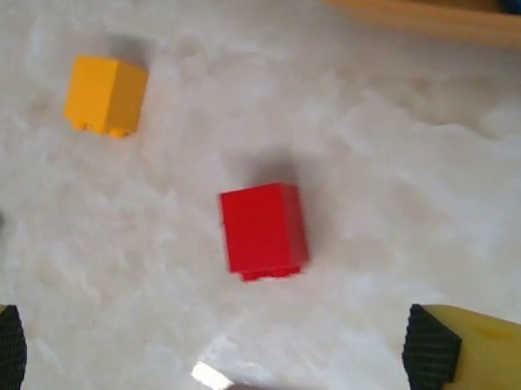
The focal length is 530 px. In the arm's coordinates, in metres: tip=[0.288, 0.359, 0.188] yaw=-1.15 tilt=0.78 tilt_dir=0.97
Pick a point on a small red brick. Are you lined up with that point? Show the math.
Small red brick: pixel (263, 229)
Going straight down, the gripper lands at: (387, 271)
Gap right in the image ≈ -0.049 m
Gap up in the image ≈ 0.020 m
Image right, in the arm's axes = (cos(yaw), sin(yaw)) = (cos(-1.15), sin(-1.15)) = (0.408, -0.913)
Image up, in the arm's axes = (-sin(yaw), cos(yaw)) = (0.913, 0.408)
Move = gap right × image right + gap up × image up = -0.049 × (0.408, -0.913) + 0.020 × (0.913, 0.408) = (-0.002, 0.053) m
Target = tip + move = (0.288, 0.359) + (-0.002, 0.053) = (0.286, 0.412) m
Length of the move = √((-0.002)² + 0.053²) = 0.053 m
Lined up (within 0.02 m)? 0.053 ≥ 0.02, so no
